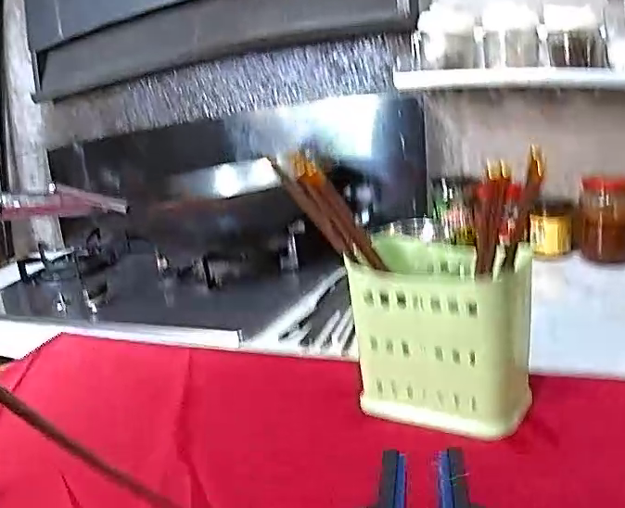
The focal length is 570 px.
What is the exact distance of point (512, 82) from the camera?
28.67 inches

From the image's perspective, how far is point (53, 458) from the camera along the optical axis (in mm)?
470

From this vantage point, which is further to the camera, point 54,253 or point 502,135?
point 54,253

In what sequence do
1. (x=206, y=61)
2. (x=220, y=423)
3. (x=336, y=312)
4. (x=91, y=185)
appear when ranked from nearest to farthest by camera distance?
(x=220, y=423)
(x=336, y=312)
(x=206, y=61)
(x=91, y=185)

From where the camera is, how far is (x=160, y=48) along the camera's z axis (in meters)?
1.06

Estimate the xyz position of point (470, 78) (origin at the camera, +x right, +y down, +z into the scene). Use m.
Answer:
(0.210, -0.249, 0.748)

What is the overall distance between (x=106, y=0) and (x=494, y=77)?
814mm

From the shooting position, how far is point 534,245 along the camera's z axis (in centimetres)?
84.3

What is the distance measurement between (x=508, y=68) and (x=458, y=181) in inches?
8.17

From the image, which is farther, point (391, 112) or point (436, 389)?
point (391, 112)

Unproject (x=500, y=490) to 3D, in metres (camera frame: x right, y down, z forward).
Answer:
(0.127, 0.163, 0.354)

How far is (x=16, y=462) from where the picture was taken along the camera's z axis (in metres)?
0.47

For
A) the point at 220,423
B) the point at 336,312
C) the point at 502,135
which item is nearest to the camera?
the point at 220,423

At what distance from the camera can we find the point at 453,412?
43.6 cm

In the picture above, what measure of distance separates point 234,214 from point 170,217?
8.7 centimetres

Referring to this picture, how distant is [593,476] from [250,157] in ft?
2.86

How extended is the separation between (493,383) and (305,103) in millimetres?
718

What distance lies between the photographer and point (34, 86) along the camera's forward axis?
4.015 feet

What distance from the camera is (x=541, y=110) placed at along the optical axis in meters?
0.83

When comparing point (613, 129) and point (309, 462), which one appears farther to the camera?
point (613, 129)

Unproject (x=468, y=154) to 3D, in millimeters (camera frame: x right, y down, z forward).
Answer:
(252, -168, 909)

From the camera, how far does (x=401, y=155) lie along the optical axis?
956mm

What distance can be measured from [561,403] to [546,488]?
115mm
